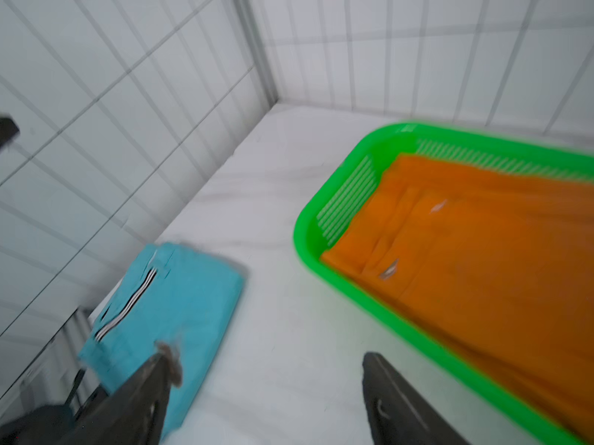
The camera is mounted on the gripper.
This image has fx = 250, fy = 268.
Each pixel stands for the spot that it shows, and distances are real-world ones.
Input: What's the length of the vector from the spot at pixel x=272, y=386 to the spot at pixel x=183, y=166?
Output: About 47.5 cm.
Input: I'm checking: the spot at pixel x=133, y=59 further than 90 cm from the camera?
Output: No.
Input: how far is the spot at pixel x=269, y=55 from the spot at pixel x=133, y=59 in real life
Output: About 32.8 cm.
Input: depth of the spot at pixel x=44, y=352 relative to the spot at pixel x=272, y=386, how much more
Output: About 11.6 cm.
